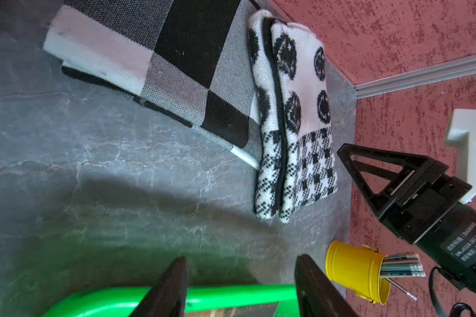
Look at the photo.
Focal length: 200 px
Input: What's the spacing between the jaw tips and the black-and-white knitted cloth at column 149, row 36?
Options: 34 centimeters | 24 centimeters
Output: 24 centimeters
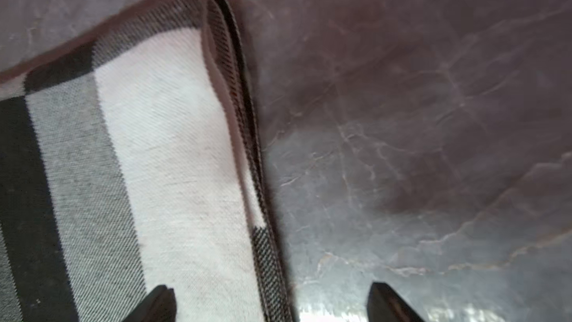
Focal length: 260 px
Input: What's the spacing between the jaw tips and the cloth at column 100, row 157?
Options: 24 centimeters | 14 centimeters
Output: 14 centimeters
